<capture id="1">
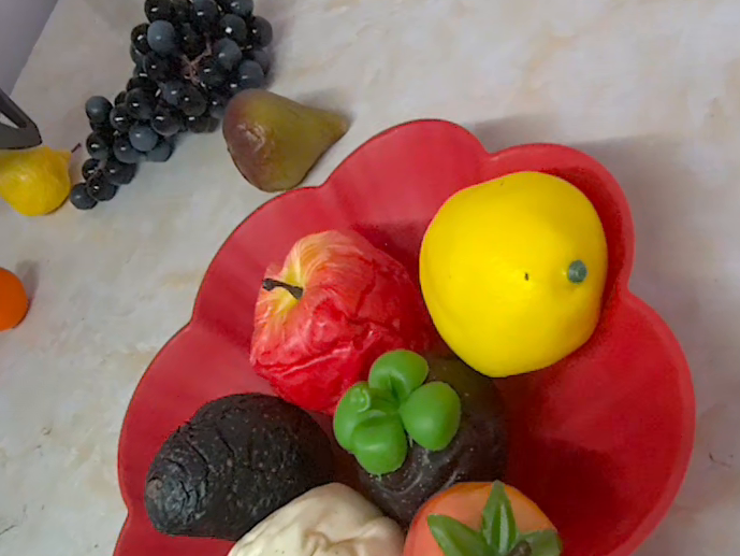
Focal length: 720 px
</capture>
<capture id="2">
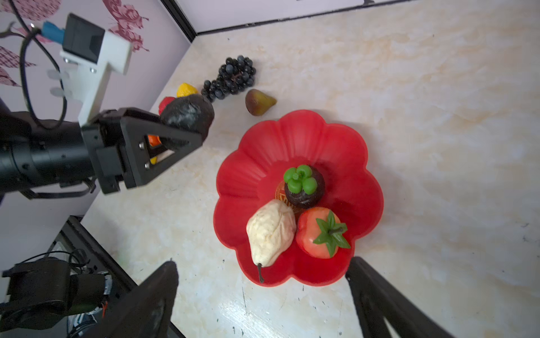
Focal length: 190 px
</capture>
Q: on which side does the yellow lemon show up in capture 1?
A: right
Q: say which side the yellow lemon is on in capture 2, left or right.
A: left
